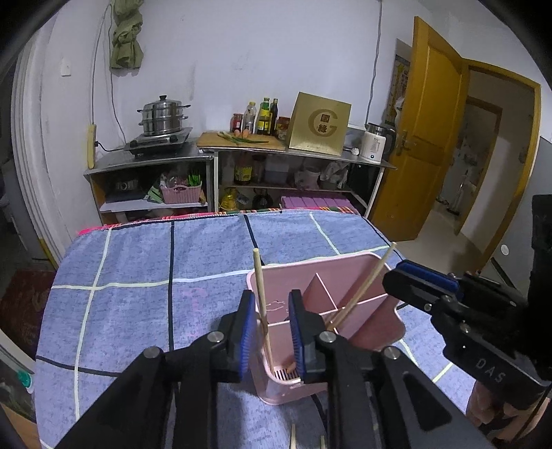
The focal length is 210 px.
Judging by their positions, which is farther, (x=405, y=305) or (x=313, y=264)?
(x=405, y=305)

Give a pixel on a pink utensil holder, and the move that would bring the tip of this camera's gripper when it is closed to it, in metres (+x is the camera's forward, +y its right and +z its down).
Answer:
(332,275), offset (0.089, 0.063, 0.002)

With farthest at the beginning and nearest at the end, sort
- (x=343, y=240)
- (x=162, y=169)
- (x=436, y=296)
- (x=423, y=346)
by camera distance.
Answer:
(x=162, y=169)
(x=343, y=240)
(x=423, y=346)
(x=436, y=296)

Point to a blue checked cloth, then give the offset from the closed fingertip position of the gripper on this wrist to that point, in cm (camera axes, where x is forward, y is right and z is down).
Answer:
(137,263), offset (20.1, -25.0, 0.4)

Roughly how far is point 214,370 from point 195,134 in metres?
1.489

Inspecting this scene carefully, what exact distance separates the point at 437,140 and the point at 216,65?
1.720 meters

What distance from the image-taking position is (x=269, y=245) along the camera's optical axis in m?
0.422

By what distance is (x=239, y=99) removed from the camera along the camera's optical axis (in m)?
1.155

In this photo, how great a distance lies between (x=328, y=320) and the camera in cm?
17.9

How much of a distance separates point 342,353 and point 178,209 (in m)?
1.203

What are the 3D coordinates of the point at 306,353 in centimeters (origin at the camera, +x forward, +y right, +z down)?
(7.3, 1.2, 4.3)

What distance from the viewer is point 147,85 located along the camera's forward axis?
3.019ft

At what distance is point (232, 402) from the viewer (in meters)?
0.190

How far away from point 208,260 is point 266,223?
15.6 centimetres

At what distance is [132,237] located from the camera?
1.217ft

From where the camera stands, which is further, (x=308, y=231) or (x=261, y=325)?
(x=308, y=231)

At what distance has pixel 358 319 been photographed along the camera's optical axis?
0.210m

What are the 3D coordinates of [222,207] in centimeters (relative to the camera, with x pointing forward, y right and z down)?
(130.6, -32.6, -21.5)

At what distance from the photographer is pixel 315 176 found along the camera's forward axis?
1453 mm
